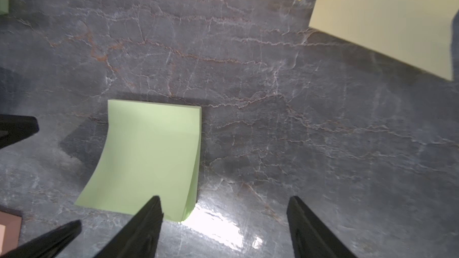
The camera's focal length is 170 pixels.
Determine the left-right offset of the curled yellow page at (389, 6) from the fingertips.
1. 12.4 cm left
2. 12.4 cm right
2. 12.4 cm right
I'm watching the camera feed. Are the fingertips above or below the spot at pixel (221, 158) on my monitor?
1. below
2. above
1. below
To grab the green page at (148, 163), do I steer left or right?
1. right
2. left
2. left
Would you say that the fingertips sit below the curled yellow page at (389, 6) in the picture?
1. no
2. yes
2. yes
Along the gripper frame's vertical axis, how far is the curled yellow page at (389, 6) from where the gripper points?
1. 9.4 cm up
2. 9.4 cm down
1. 9.4 cm up
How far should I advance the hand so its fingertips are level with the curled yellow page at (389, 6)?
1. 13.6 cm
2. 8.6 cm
2. 8.6 cm
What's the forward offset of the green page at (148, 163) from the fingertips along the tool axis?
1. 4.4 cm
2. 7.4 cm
1. 4.4 cm
